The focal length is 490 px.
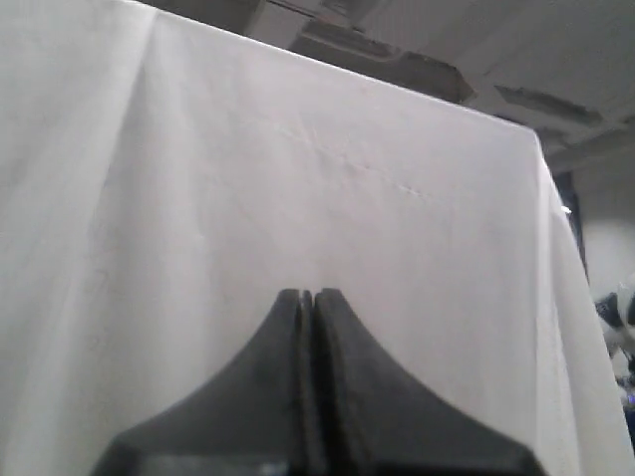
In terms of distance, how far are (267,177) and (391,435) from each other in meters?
0.677

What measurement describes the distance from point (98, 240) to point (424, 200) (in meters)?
0.488

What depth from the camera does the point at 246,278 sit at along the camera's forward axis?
2.302 feet

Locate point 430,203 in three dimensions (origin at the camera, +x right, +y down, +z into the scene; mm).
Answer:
(184, -56, 799)

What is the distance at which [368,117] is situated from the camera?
0.777m

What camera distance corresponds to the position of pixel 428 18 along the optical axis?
7.308 feet

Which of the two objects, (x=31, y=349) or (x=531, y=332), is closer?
(x=31, y=349)

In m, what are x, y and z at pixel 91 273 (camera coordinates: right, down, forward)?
(-0.280, 0.043, 0.614)

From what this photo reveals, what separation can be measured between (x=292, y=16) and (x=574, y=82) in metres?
1.575

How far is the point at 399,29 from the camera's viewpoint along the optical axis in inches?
91.36

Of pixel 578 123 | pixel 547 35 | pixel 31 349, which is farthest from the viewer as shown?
pixel 578 123

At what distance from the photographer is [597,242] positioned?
3.614m

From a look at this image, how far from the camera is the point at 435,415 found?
0.066 metres

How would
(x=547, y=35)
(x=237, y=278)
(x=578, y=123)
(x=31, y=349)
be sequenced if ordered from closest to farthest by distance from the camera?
(x=31, y=349), (x=237, y=278), (x=547, y=35), (x=578, y=123)

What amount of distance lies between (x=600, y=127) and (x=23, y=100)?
3.384 metres

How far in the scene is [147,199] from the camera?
0.645 meters

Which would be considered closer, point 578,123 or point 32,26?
point 32,26

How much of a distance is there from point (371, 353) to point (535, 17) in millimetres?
2491

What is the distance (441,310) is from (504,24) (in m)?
1.936

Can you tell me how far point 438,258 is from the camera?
2.576 ft

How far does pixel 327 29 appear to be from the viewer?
237.8 cm

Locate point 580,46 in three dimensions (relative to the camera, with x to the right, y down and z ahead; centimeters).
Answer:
(126.0, -92.0, 233.8)

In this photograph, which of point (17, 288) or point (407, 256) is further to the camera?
point (407, 256)
